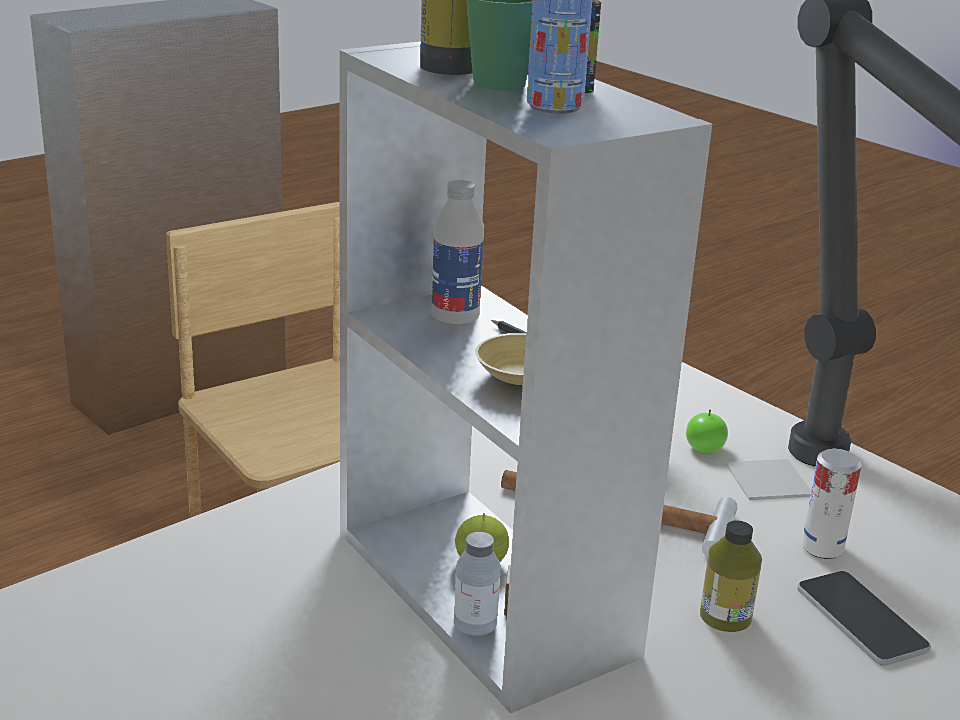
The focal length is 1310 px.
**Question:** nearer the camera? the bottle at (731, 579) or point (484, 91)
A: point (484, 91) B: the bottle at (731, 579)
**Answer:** A

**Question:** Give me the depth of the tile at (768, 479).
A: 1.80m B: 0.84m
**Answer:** A

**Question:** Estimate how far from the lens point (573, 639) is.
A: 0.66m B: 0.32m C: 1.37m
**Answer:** C

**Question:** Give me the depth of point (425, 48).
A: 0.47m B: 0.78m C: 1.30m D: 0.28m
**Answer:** C

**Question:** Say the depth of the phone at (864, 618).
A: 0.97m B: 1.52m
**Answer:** B

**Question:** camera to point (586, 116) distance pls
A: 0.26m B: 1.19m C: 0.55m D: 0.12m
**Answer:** B

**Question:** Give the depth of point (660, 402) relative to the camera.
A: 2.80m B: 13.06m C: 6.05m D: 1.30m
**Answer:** D

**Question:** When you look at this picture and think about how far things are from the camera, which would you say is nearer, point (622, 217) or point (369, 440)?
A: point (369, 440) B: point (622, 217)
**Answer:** B

